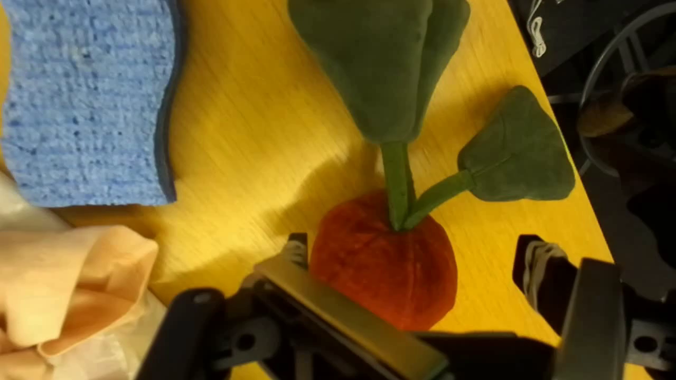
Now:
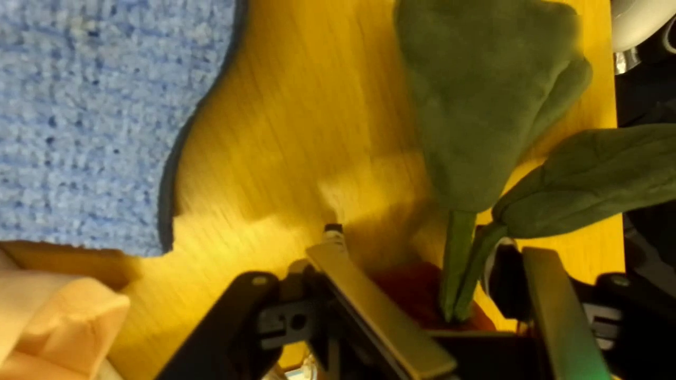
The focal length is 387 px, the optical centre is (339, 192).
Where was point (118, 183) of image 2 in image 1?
[126, 156]
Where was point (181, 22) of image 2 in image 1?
[139, 35]
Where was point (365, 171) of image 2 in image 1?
[311, 120]
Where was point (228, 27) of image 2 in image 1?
[171, 31]
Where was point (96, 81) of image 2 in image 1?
[96, 87]
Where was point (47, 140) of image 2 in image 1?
[75, 133]
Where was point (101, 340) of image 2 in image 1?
[143, 277]
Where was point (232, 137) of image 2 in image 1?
[202, 112]
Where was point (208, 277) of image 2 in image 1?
[212, 223]
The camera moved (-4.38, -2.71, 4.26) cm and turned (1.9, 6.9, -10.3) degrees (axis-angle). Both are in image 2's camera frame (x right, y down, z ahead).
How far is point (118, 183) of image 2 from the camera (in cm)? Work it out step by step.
In image 1: (126, 156)
Lens distortion: small
With the camera's turn undone = (126, 156) rotated by (-1.9, -6.9, 10.3) degrees = (72, 122)
Shift in y = 122 - 183 = -61 px
Pixels from centre = 122 - 192 = -70 px
Depth = (focal length · move down - pixels from centre · move ahead) / shift = (387 · (-2.71) - (-70) · 4.26) / (-61) = (-1048.77 - (-298.2)) / (-61) = -750.57 / (-61) = 12.3 cm
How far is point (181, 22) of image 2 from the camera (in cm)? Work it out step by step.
In image 1: (139, 35)
Lens distortion: small
With the camera's turn undone = (139, 35) rotated by (-1.9, -6.9, 10.3) degrees = (113, 0)
Shift in x = 113 - 181 = -68 px
Pixels from centre = 113 - 339 = -226 px
Depth = (focal length · move right - pixels from centre · move ahead) / shift = (387 · (-4.38) - (-226) · 4.26) / (-68) = (-1695.06 - (-962.76)) / (-68) = -732.3 / (-68) = 10.8 cm
